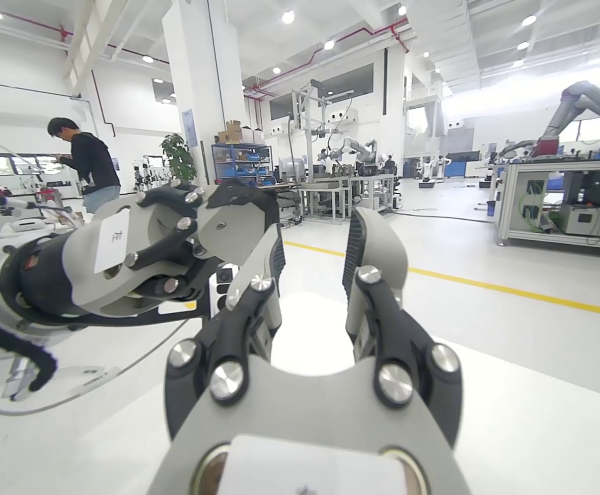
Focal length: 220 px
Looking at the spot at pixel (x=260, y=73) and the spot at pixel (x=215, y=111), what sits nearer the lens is the spot at pixel (x=215, y=111).
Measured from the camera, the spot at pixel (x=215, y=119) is 3.9 m away.
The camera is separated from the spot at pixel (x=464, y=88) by 5.2 m.
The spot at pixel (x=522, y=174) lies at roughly 2.2 m from the camera.
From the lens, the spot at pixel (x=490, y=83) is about 4.9 m away.
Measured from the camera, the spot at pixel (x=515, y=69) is 4.6 m away.
